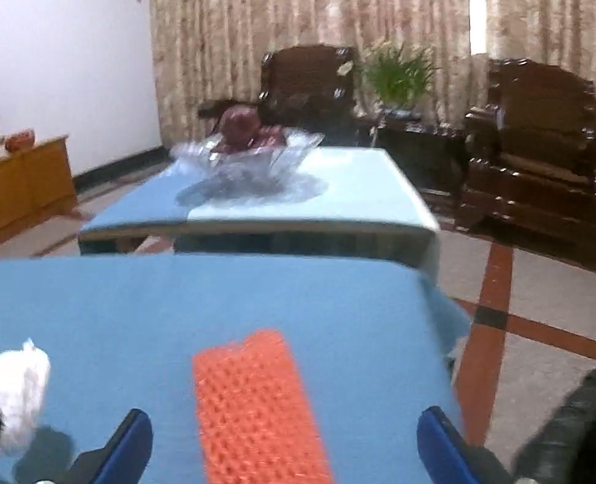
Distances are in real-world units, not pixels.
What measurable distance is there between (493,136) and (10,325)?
2007mm

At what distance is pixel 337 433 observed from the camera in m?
0.202

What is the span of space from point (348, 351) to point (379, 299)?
0.081 m

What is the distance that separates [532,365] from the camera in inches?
35.71

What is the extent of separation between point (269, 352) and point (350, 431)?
2.88 inches

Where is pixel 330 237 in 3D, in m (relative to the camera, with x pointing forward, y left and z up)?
(0.524, -0.045, 0.007)

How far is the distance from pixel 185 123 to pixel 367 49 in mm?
1996

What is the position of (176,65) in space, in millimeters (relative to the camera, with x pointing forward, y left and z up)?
(3377, 1184, 1839)

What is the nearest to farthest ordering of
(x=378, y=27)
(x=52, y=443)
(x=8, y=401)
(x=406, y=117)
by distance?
(x=8, y=401)
(x=52, y=443)
(x=406, y=117)
(x=378, y=27)

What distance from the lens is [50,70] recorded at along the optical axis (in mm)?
2516

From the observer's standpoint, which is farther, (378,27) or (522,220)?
(378,27)

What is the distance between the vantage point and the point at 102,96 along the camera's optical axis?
3.090 meters

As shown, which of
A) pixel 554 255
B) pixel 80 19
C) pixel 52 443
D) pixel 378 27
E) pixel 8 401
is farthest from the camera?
pixel 80 19

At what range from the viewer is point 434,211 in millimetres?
1994

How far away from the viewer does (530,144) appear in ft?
6.220

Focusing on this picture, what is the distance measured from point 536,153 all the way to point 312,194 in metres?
1.925

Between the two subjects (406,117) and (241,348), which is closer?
(241,348)

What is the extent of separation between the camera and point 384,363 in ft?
0.846

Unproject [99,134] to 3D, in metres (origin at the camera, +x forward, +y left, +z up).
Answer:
(3.156, 1.857, 1.109)

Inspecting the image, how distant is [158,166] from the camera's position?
11.774 feet

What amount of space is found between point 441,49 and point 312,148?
2.167m

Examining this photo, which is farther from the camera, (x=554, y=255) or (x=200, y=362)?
(x=554, y=255)

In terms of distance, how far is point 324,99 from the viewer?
7.361ft
